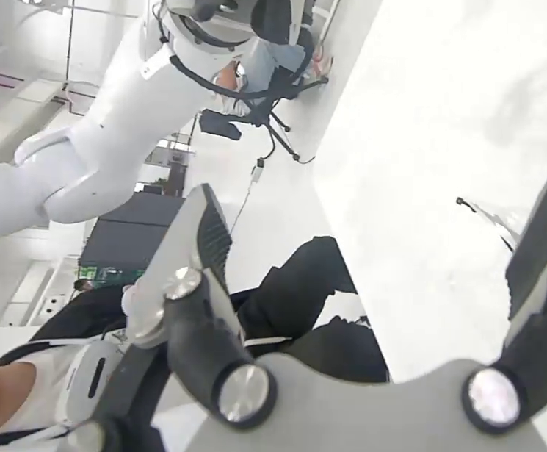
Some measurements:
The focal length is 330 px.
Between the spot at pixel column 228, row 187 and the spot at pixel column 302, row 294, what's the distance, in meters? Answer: 3.818 meters
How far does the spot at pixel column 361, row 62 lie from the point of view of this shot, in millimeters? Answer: 480 millimeters
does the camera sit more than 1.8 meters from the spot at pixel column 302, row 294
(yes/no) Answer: no
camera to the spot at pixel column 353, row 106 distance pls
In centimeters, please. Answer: 48.9 centimeters
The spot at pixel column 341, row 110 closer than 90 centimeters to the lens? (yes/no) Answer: yes
